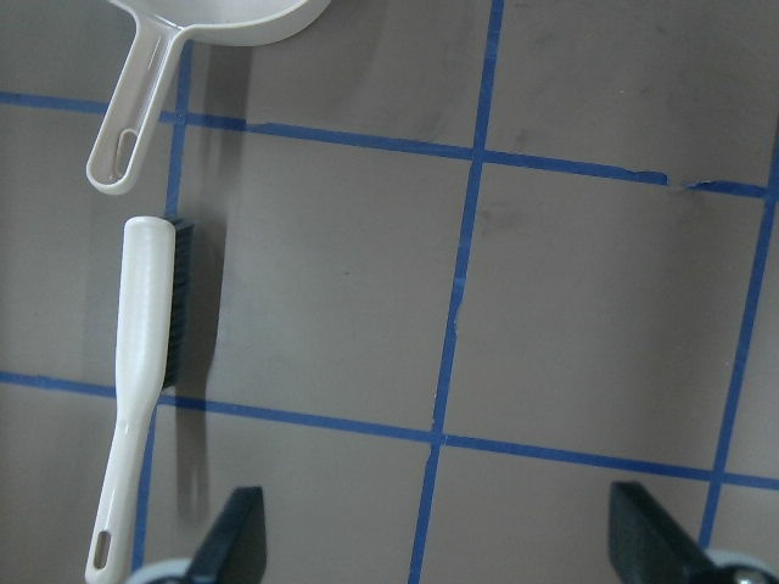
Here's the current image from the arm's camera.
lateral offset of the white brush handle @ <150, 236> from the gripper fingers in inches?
7.6 to the left
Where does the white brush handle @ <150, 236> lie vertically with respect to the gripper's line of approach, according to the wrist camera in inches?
3.0 up
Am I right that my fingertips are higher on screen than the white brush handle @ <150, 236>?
no
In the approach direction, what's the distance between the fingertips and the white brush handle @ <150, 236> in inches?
10.6
